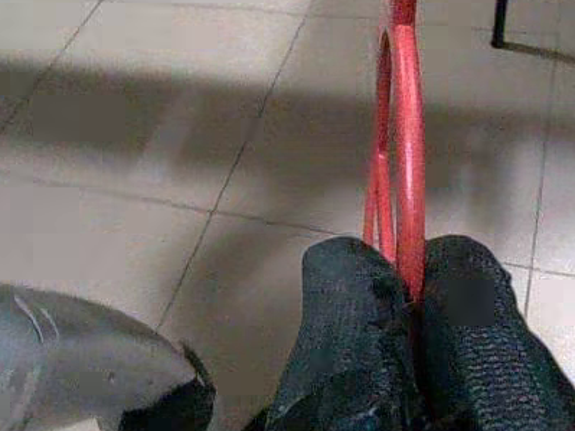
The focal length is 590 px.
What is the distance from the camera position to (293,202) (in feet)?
3.435

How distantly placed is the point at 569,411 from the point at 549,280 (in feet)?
2.886

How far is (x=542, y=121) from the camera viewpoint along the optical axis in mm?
1005

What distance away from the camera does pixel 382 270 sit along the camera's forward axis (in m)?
0.079

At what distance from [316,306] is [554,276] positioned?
882 mm

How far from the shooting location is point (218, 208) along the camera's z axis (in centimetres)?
108.2

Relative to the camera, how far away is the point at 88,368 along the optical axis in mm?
405

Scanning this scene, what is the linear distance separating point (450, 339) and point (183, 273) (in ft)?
3.217

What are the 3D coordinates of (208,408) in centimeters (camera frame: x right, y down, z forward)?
(-7.3, 18.1, 55.9)

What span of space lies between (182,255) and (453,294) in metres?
0.992

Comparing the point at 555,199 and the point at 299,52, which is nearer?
the point at 555,199

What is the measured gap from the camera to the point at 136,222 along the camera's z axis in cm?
111.2

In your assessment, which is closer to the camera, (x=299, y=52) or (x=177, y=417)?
(x=177, y=417)

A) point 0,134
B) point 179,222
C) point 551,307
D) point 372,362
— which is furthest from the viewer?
point 0,134

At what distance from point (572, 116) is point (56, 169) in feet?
3.332

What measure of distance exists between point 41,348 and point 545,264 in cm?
73.9

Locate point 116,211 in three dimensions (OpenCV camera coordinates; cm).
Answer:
(-32.1, -0.8, 114.0)

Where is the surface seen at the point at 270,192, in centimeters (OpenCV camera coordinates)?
(-3.1, -4.2, 107.3)

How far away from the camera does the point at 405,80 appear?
8.8 centimetres

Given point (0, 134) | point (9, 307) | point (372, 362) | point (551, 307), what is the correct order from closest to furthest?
point (372, 362) → point (9, 307) → point (551, 307) → point (0, 134)

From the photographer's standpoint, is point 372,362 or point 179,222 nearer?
point 372,362

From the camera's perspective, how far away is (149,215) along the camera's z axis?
1115 mm

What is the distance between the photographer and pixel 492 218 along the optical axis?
0.928 m
